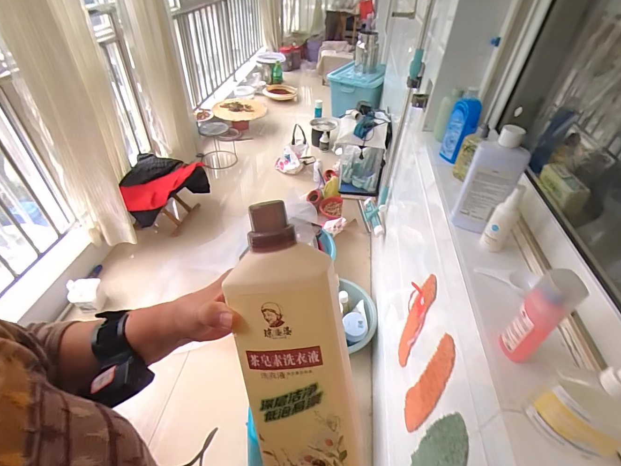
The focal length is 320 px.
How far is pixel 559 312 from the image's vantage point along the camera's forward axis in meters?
0.375

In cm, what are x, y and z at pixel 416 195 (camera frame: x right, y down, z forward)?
(58.6, -20.8, 176.8)

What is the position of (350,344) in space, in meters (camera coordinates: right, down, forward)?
(0.161, 0.444, 1.297)

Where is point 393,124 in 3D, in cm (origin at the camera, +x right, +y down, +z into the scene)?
(43.3, -56.1, 166.0)

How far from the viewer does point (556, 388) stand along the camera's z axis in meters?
0.338

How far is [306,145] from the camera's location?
7.768 ft

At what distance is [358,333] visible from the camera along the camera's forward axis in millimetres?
1278

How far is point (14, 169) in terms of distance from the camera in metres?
1.254

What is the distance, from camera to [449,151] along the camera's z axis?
2.742 ft

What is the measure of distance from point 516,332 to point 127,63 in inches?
82.74

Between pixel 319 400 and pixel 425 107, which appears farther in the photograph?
pixel 425 107

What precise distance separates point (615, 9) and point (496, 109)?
28.3cm

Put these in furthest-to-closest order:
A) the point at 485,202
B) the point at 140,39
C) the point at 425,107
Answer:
the point at 140,39 > the point at 425,107 > the point at 485,202

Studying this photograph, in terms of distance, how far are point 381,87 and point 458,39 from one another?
1375 mm

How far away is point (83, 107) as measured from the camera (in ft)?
4.345

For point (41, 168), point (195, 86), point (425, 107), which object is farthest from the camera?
point (195, 86)

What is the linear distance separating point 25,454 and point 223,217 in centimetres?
194.5

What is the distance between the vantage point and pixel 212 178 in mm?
2626

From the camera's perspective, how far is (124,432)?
10.11 inches

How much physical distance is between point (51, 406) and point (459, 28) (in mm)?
1063

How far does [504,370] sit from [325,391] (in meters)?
0.304

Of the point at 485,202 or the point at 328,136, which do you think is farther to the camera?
the point at 328,136
